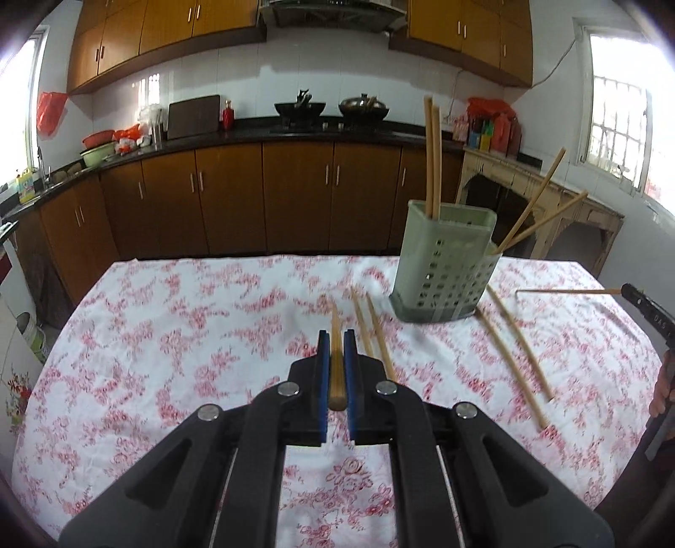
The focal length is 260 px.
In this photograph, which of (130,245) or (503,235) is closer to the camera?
(503,235)

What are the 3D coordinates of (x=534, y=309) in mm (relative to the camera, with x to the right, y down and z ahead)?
(353, 61, 361)

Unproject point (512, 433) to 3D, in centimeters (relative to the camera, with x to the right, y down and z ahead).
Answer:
(18.7, 16.8, 18.9)

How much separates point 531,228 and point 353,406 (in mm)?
320

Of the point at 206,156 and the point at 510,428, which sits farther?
the point at 206,156

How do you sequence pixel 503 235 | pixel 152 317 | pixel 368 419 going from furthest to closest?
pixel 503 235 → pixel 152 317 → pixel 368 419

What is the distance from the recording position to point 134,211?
4.063 feet

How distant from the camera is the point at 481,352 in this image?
28.6cm

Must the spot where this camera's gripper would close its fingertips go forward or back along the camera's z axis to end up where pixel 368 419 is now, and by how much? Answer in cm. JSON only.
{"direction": "back", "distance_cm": 6.6}

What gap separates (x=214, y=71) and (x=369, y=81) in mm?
1148

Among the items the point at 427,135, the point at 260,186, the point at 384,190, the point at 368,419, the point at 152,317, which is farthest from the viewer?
the point at 384,190

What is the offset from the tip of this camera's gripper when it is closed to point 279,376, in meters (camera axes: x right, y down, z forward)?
(-0.059, 0.070, 0.120)

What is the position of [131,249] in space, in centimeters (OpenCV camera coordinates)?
(-142.7, -18.0, 138.5)

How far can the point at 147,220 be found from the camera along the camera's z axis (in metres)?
1.29

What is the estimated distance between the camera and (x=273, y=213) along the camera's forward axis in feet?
4.70

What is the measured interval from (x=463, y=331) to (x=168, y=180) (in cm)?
156.4

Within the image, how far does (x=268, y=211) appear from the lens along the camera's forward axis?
1.42 metres

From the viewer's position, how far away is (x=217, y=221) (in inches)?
55.04

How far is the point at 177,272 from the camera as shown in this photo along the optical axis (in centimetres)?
37.9

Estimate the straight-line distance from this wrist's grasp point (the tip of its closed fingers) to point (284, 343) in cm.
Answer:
17.3

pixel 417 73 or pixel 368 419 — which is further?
pixel 417 73

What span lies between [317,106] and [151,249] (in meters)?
1.41

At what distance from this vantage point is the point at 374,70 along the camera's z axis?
56.72 inches

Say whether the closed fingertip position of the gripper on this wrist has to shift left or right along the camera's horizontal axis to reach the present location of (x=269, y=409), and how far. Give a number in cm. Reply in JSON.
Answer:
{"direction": "left", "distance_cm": 1.9}

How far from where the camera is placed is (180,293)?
338mm

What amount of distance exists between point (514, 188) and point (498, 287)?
0.84m

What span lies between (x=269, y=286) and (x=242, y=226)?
1.21 metres
